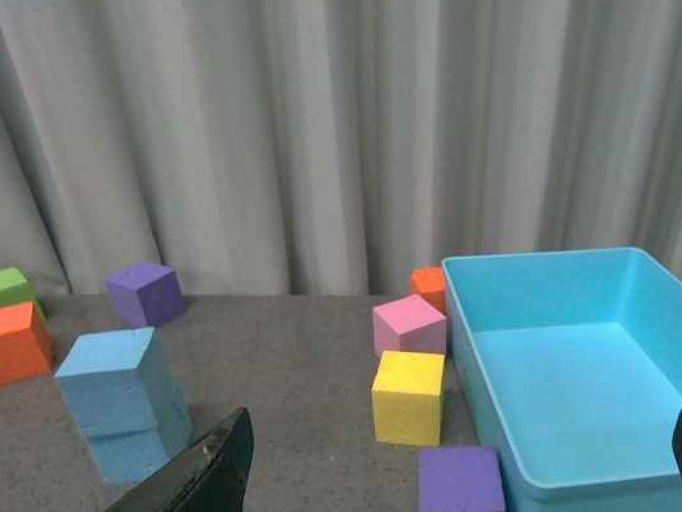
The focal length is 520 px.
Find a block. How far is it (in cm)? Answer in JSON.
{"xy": [459, 480], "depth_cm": 36.1}
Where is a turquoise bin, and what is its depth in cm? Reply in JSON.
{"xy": [583, 348], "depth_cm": 59.5}
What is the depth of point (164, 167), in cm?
65.6
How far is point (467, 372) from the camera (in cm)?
49.0
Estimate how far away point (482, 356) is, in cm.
58.4
